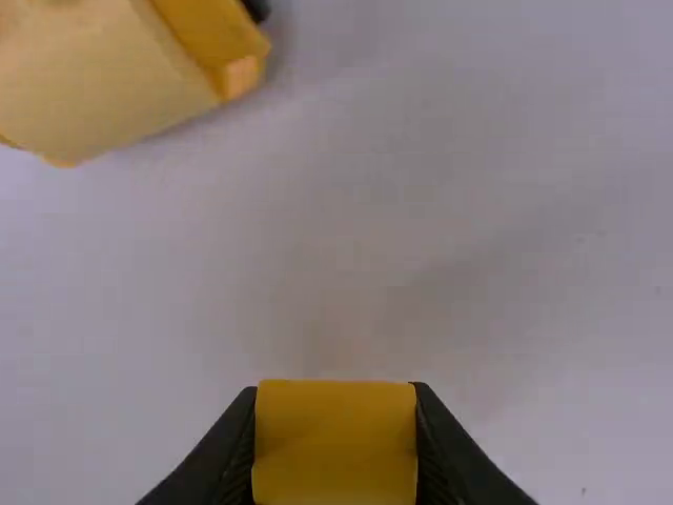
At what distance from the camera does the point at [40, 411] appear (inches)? I'd say 5.7 inches.
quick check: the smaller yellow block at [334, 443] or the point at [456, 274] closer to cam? The smaller yellow block at [334, 443], I think.
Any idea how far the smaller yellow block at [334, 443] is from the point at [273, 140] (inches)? roughly 2.7 inches
